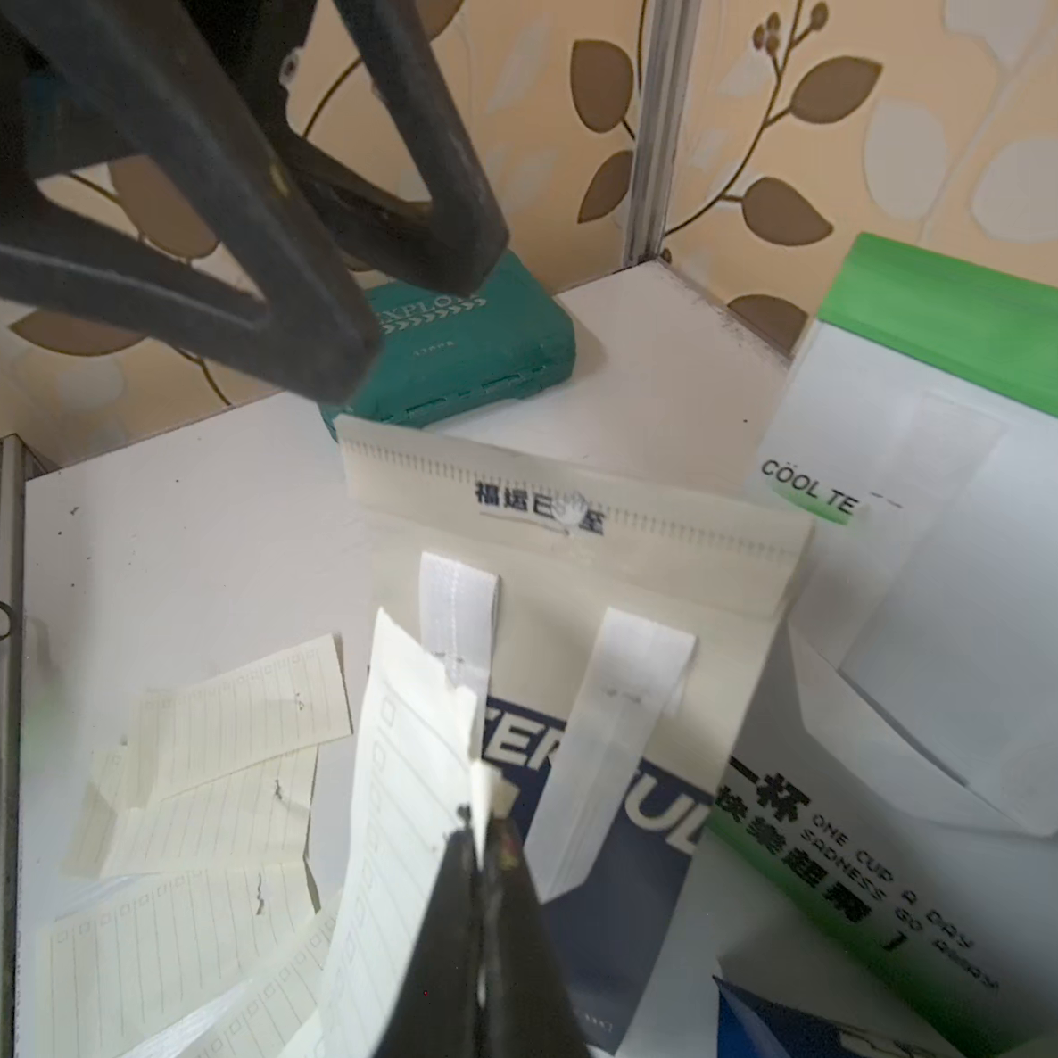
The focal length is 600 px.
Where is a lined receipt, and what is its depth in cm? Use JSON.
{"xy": [163, 947], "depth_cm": 32.6}
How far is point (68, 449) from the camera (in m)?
0.615
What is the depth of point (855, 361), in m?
0.230
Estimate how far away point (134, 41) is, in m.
0.064
